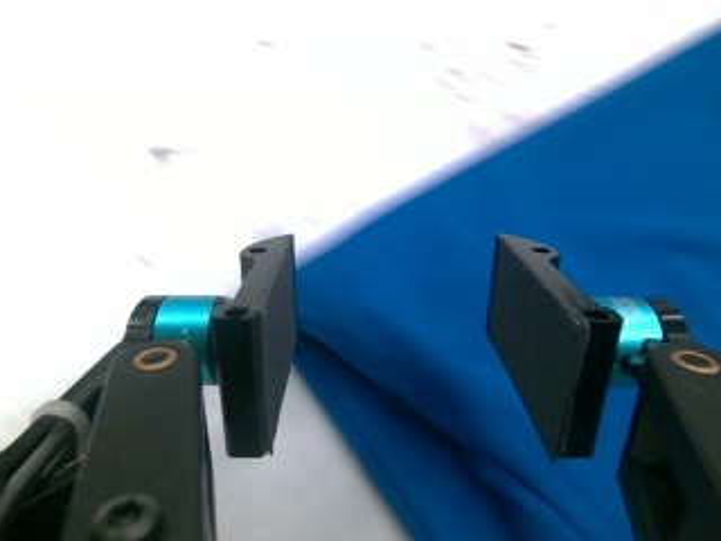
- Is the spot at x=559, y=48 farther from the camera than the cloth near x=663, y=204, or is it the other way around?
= spot at x=559, y=48
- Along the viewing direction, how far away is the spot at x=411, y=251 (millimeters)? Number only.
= 168
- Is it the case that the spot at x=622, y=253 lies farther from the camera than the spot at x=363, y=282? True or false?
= True
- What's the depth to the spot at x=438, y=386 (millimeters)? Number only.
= 144
